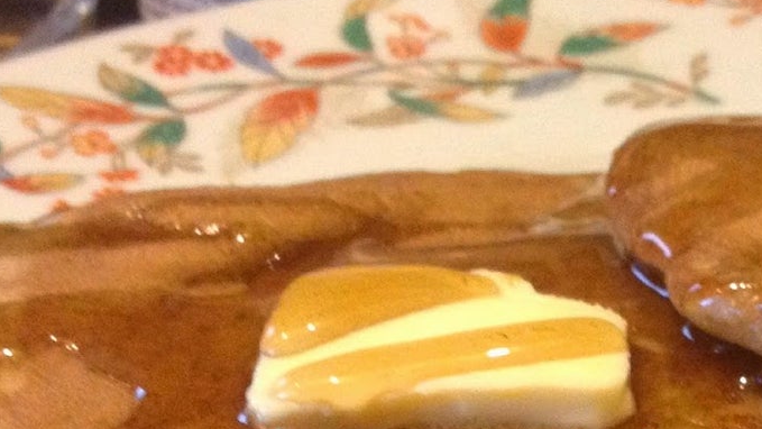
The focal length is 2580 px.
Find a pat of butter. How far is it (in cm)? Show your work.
Pixel: (438, 356)
Edges: (263, 349), (630, 359)
Apparent size = √((630 - 263)² + (359 - 349)²) = 367 px
True size ≈ 3.5 cm
Depth = focal length × true size / apparent size = 2580 × 3.5 / 367 = 24.6 cm
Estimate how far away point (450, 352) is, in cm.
24.7
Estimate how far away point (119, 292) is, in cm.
26.6
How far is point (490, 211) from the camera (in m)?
0.288
